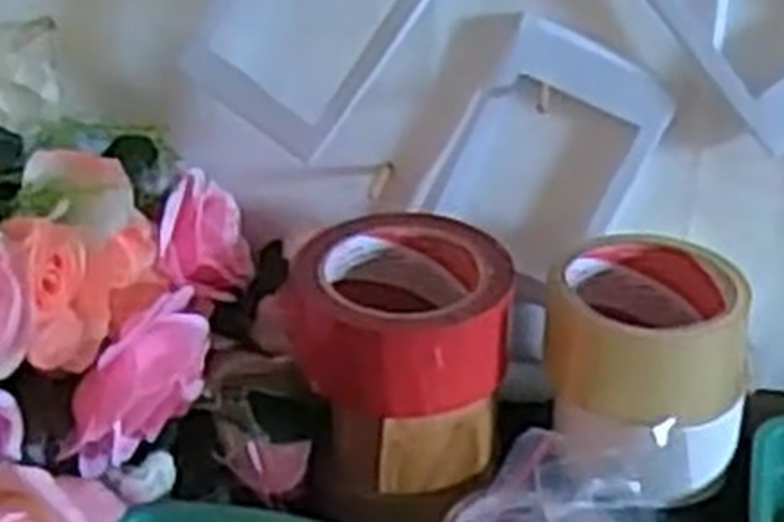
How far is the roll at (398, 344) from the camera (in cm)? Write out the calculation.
Endpoints: (283, 302), (512, 302)
Real size ≈ 11.1 cm
Apparent size = 512 - 283 = 229 px
Focal length ≈ 1350 px
Depth = focal length · real size / apparent size = 1350 · 11.1 / 229 = 65.4 cm
